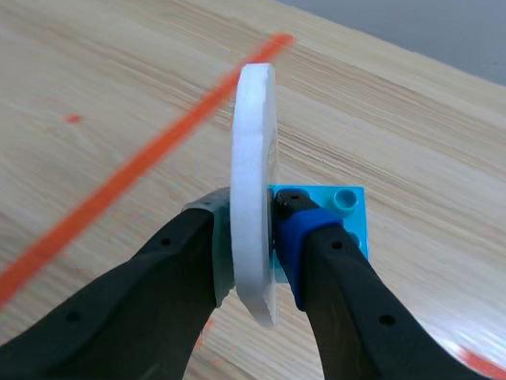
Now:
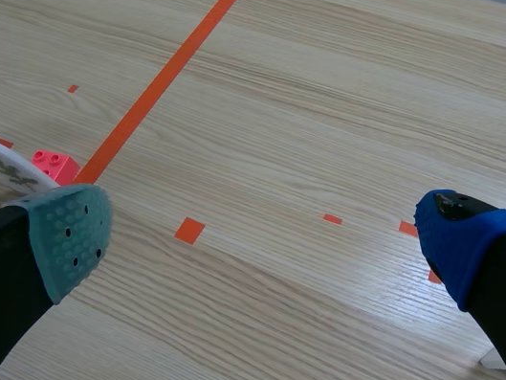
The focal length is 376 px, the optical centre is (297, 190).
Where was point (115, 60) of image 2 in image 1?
[130, 97]
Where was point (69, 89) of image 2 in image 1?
[69, 120]
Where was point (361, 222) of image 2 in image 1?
hidden
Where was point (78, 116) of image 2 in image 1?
[73, 153]
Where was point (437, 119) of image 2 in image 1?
[496, 222]
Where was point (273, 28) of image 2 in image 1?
[313, 91]
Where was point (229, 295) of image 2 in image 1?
out of view
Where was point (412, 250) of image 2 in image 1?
out of view
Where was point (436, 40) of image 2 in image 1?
[490, 133]
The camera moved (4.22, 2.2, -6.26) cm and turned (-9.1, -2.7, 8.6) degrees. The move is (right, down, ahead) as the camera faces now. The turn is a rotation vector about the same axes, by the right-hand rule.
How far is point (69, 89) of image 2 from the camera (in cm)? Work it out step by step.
In image 1: (69, 120)
Lens distortion: small
With the camera's turn undone = (69, 120) rotated by (9.1, 2.7, -8.6) degrees = (73, 94)
Parallax in y = 94 - 89 = 5 px, too small to triangulate
Depth by eye ≈ 38.7 cm
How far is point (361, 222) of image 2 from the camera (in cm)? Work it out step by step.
In image 1: hidden, so can't triangulate
Depth by eye ≈ 31.4 cm
